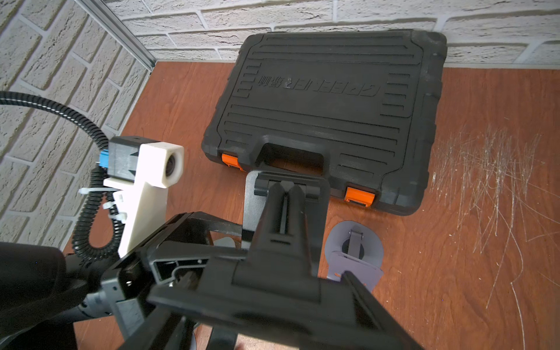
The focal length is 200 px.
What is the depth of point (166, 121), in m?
0.531
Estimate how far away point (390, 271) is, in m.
0.292
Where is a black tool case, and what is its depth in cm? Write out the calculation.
Location: (329, 100)
Endpoints: (231, 74), (435, 128)
Apparent span = √((435 - 231)² + (128 - 74)²) = 211 px
Actual span ≈ 35.0 cm
Distance from the camera = focal length × actual span / apparent span = 200 × 35.0 / 211 = 33.2 cm
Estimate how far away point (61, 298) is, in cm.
14.1
